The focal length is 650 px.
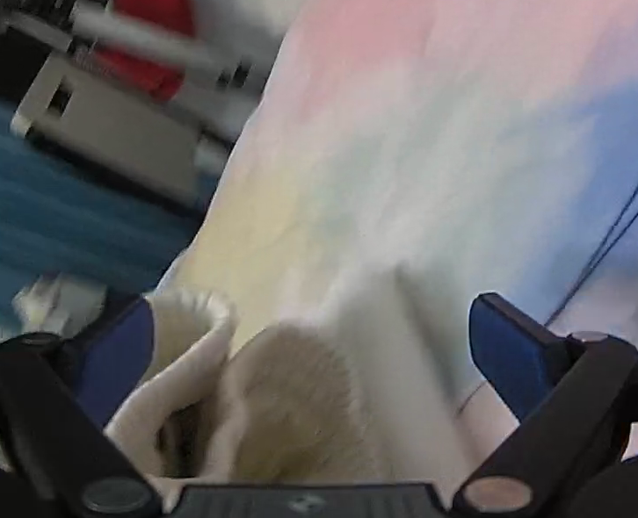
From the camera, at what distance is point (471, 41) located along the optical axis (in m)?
0.335

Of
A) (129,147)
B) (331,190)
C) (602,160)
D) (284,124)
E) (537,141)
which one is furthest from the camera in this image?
(129,147)

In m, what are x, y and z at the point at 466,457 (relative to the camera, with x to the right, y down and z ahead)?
(0.061, 0.086, 0.264)

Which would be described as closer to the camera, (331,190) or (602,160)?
(602,160)

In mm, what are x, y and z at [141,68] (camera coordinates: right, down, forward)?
(-429, -451, 1488)

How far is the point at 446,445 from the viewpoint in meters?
0.274

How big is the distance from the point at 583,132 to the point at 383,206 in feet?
0.505

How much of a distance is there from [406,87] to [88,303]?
6.010 ft

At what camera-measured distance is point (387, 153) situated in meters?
0.391

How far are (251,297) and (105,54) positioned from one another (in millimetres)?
1091

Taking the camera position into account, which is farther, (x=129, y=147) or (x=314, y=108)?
(x=129, y=147)

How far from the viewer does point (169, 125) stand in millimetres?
1291

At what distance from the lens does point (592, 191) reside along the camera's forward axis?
0.242 m

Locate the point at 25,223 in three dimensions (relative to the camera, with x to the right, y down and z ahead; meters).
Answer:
(-0.955, -0.093, 1.986)

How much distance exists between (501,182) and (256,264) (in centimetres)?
29.1

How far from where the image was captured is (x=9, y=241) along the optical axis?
6.664 ft

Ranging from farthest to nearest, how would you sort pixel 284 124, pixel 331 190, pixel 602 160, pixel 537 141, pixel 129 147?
pixel 129 147
pixel 284 124
pixel 331 190
pixel 537 141
pixel 602 160

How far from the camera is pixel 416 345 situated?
12.38 inches

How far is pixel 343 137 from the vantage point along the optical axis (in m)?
0.441

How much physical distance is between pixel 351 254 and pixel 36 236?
187.4 cm

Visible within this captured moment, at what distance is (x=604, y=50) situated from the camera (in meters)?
0.249

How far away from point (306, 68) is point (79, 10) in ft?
3.283
